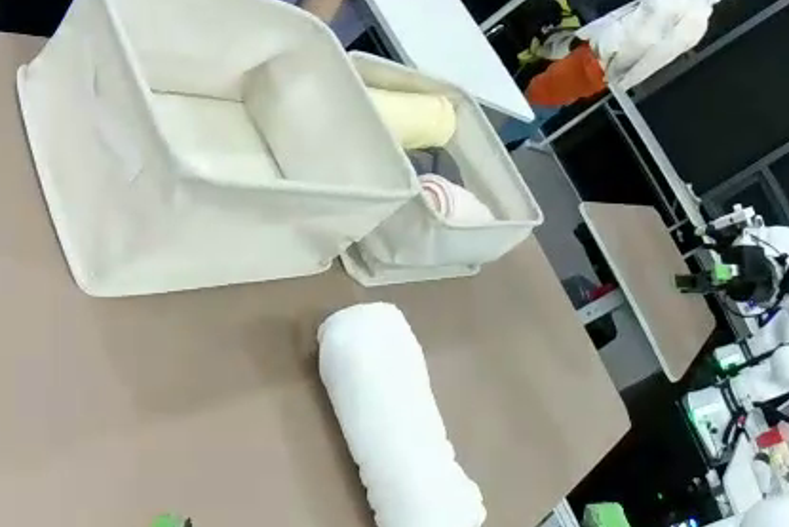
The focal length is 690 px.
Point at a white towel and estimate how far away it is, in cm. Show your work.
Pixel: (398, 429)
Edge pixels: (346, 447), (440, 411)
Size in pixels = √((440 - 346)² + (447 - 411)²) = 101 px
Real size ≈ 8.1 cm
Depth = focal length · real size / size in pixels = 690 · 8.1 / 101 = 55.3 cm
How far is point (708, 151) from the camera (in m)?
3.687
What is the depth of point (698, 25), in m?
2.509
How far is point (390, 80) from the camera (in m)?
0.756
